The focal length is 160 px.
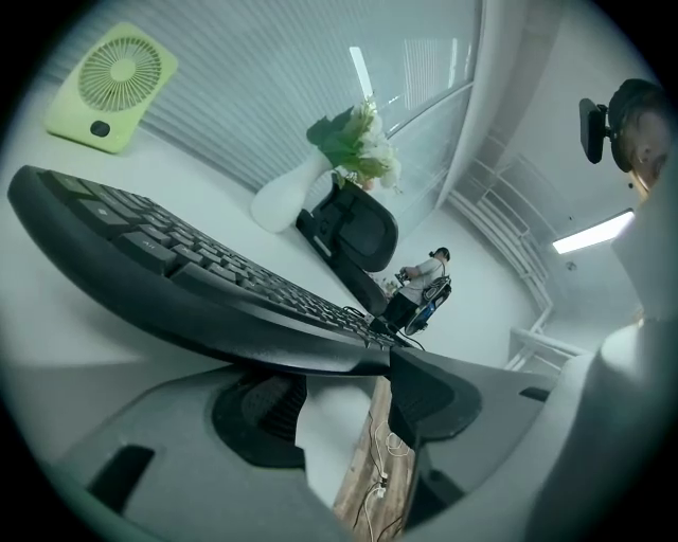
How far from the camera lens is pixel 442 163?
1.294m

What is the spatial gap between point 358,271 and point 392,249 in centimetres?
11.4

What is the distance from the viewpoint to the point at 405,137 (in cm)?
70.9

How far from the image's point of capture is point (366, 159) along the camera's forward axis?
25.7cm

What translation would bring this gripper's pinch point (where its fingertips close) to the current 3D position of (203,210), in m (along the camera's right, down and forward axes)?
(-0.211, -0.144, 0.072)

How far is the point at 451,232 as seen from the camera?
97.76 inches

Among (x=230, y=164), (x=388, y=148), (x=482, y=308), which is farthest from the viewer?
(x=482, y=308)

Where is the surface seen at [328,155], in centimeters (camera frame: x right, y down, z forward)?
(-2.9, -23.3, 27.7)

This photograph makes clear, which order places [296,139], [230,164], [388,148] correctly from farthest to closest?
[296,139] > [230,164] > [388,148]

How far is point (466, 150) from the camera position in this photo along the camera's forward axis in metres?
1.328

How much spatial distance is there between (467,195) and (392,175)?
9.592ft

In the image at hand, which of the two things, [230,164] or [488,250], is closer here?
[230,164]

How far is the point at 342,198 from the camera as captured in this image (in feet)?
1.417

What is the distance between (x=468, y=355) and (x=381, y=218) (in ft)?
10.672

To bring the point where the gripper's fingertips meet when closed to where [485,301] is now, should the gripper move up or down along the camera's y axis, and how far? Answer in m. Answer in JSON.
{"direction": "down", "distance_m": 0.462}

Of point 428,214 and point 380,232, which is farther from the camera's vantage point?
point 428,214

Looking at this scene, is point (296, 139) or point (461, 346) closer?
point (296, 139)

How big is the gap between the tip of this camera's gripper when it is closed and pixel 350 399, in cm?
9.6

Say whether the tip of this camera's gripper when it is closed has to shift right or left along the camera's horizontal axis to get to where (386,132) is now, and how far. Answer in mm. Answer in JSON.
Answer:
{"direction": "right", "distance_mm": 199}

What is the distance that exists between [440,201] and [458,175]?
53.3 cm

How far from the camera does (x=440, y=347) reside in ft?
7.724

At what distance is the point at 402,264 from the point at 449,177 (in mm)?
1473

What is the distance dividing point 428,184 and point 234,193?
5.948 ft

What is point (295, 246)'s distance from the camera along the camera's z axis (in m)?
0.410

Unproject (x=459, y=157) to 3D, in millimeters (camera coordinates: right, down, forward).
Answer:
(1301, -1295, 1339)

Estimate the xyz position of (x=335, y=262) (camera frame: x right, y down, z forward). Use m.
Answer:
(-0.026, -0.032, 0.512)

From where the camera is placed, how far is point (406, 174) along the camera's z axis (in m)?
1.044
